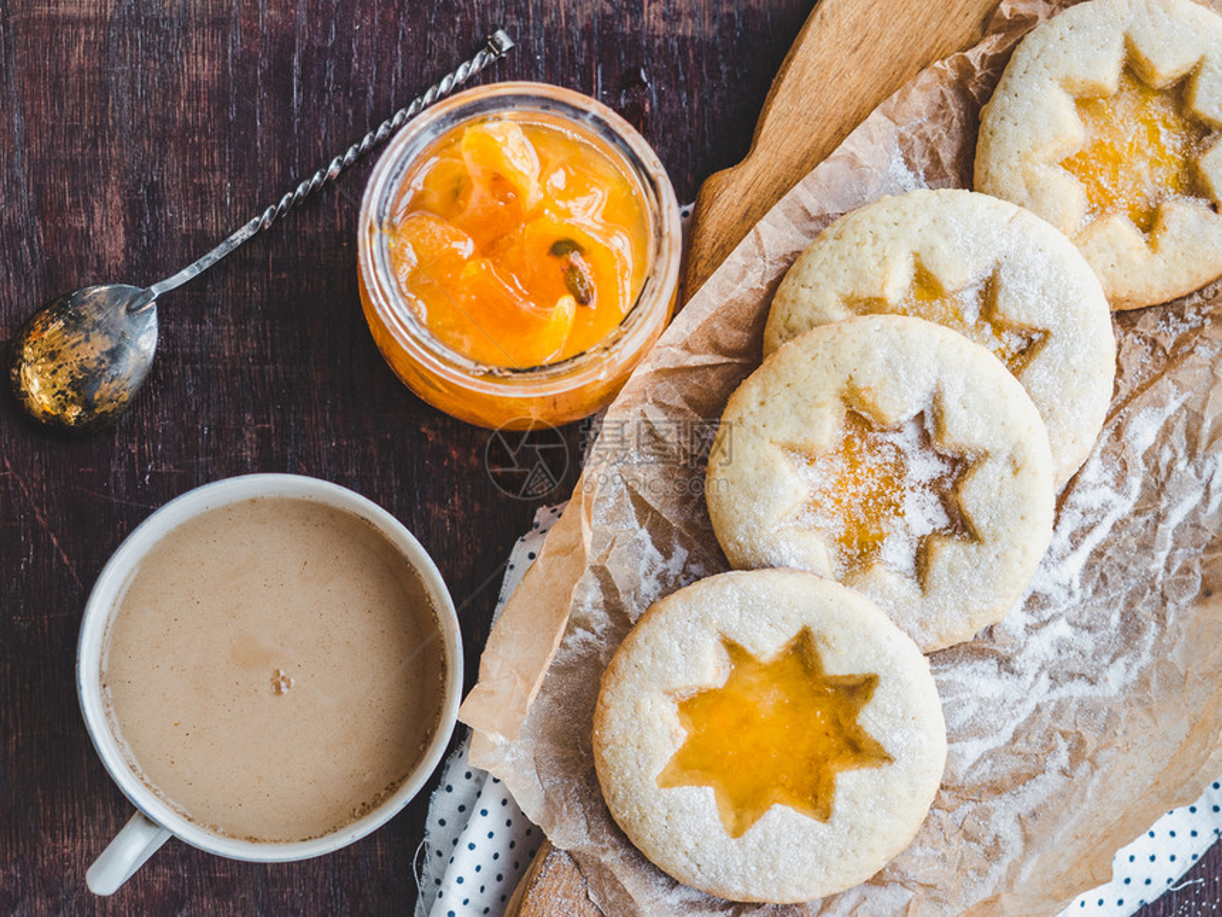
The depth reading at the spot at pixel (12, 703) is 41.7 cm.
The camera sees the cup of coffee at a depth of 37.9 cm.
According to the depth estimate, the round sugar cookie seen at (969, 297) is 39.5 cm from the camera.
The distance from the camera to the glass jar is 37.4 cm.
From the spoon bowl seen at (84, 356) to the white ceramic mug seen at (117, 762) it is 10.1 cm.
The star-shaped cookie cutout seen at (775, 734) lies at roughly 38.0 cm from the camera.
